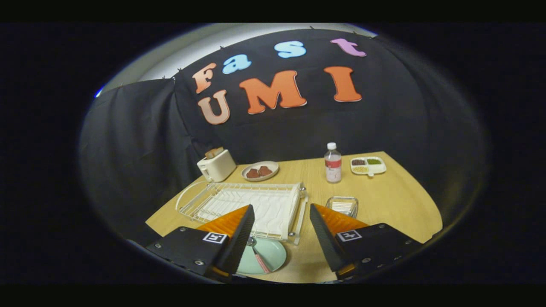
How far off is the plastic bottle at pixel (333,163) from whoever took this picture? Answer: 0.432 meters
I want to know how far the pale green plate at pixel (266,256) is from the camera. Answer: 0.260 meters
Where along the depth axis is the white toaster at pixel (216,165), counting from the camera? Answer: 0.675 meters
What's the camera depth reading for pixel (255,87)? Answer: 0.658 meters
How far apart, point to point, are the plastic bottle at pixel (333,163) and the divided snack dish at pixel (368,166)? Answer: 0.196 meters
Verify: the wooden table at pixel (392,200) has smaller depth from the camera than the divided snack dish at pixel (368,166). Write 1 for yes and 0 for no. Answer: 1
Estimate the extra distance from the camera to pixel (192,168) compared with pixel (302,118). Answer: 0.379 meters
